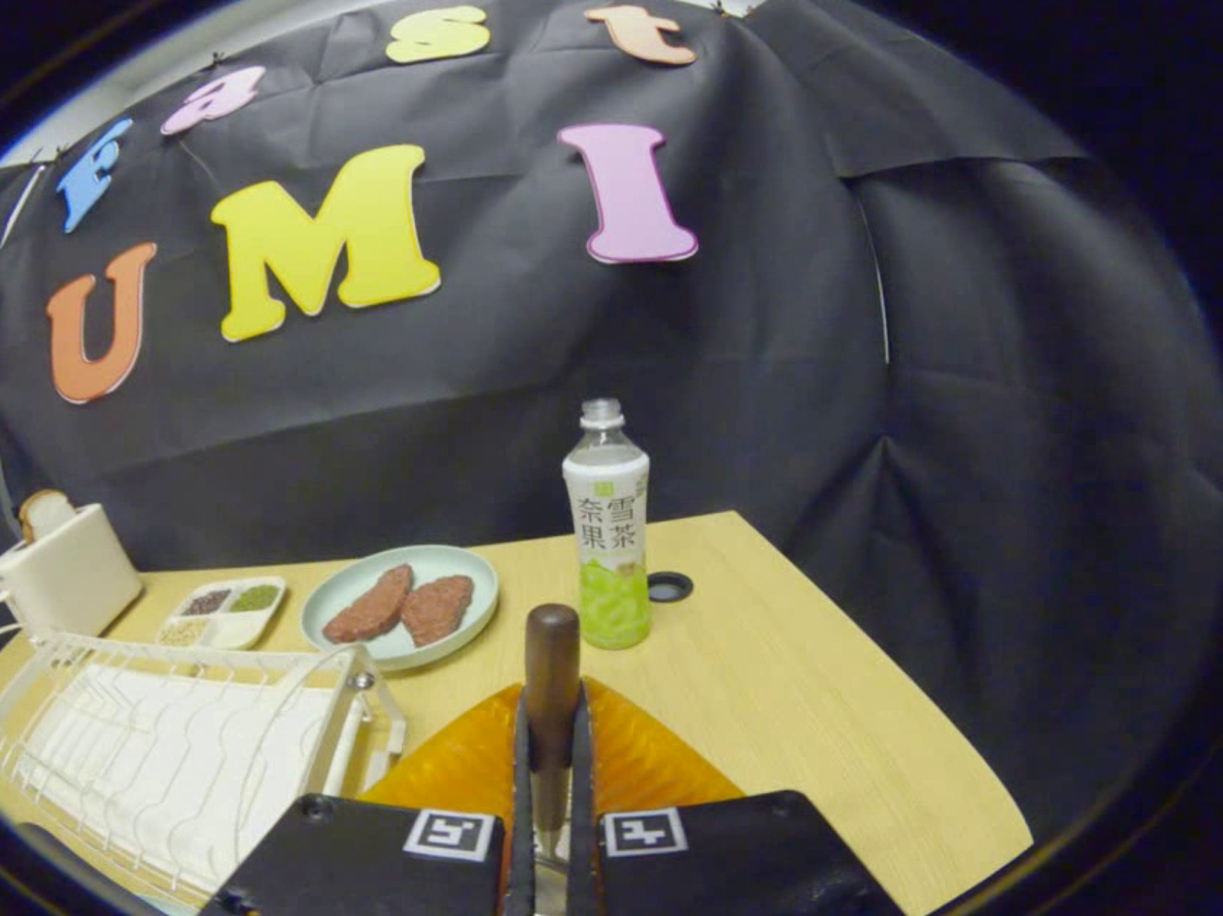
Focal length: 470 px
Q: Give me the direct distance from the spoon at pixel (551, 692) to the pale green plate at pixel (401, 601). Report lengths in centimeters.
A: Around 35.1 centimeters
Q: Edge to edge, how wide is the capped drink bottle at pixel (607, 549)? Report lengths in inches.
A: Around 1.8 inches
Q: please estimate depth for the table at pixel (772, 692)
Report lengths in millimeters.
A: Around 280 millimeters
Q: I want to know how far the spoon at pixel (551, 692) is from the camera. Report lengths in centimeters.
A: Around 10.9 centimeters
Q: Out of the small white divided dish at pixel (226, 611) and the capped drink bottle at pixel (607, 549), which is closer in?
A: The capped drink bottle
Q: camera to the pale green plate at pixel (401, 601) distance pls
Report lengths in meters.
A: Around 0.424 meters
